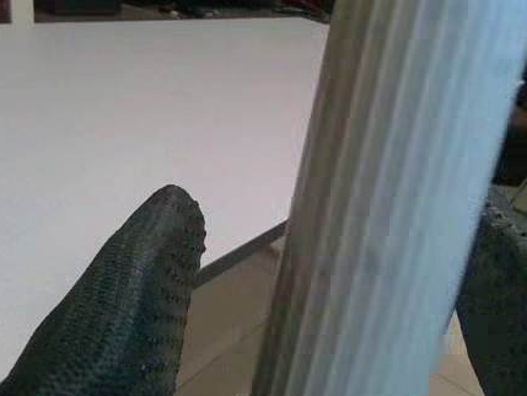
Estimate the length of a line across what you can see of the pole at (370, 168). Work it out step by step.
True size ≈ 2.6 cm
Edges: (302, 154), (486, 194)
Size in the image = √((486 - 302)² + (194 - 154)²) = 188 px
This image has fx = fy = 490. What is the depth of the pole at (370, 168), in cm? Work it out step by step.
Depth = focal length × true size / size in the image = 490 × 2.6 / 188 = 6.8 cm
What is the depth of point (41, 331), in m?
0.066
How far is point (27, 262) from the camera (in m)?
0.321
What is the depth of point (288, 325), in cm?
7.4
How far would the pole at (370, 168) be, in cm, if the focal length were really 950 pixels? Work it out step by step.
Depth = focal length × true size / size in the image = 950 × 2.6 / 188 = 13.1 cm
